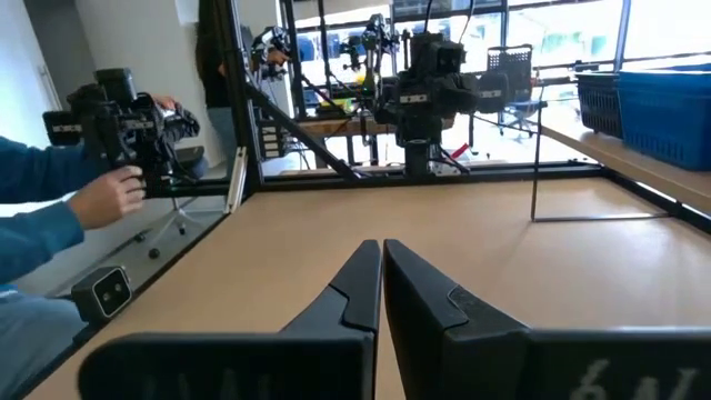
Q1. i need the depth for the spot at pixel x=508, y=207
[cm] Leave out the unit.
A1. 58.7

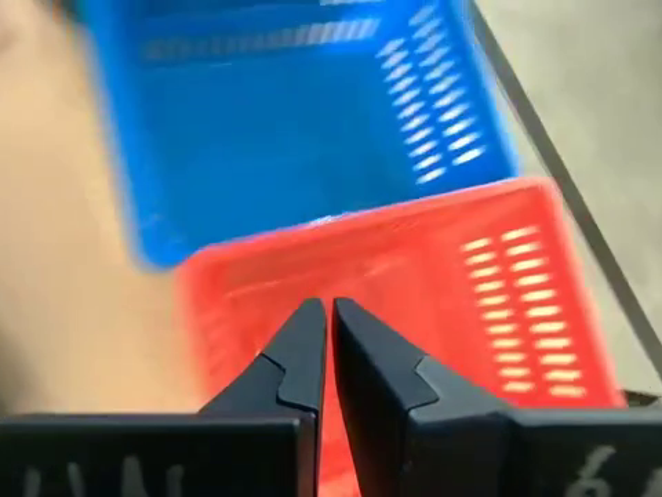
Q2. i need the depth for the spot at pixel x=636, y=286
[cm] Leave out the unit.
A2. 166.7

